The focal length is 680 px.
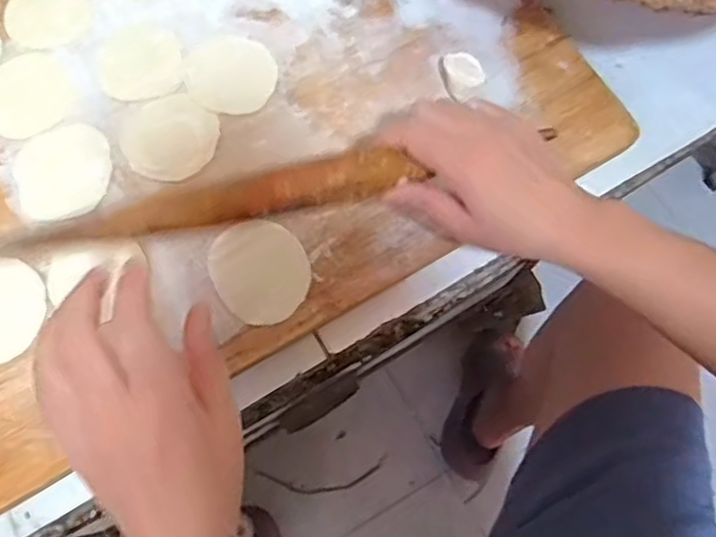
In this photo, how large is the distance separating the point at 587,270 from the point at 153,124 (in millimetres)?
301

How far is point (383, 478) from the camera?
3.641 ft

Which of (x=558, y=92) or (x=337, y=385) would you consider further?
(x=337, y=385)

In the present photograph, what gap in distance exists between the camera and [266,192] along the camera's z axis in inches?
14.52

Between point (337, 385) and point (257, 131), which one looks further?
point (337, 385)

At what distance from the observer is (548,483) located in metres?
0.61

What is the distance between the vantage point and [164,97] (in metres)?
0.47

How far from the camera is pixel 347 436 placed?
1.12m

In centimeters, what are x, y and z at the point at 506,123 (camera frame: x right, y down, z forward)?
(8.8, -8.7, 40.3)

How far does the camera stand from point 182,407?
12.43 inches

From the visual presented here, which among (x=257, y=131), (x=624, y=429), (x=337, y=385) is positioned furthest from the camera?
(x=337, y=385)

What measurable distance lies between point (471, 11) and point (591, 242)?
219 mm

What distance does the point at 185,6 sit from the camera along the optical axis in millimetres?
494

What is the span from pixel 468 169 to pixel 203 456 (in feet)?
0.68

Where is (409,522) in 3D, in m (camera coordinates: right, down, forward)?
(0.079, 0.393, 1.097)

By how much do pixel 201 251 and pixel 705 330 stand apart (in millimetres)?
303

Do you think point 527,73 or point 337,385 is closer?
point 527,73

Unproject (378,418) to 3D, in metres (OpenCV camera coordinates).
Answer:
(0.032, 0.238, 1.118)

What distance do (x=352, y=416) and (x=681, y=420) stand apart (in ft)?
1.98

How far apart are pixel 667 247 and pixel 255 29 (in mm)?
318

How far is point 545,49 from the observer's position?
0.49 m

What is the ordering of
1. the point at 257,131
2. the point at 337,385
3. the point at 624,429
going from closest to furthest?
the point at 257,131, the point at 624,429, the point at 337,385

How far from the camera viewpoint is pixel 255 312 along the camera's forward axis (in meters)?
0.43
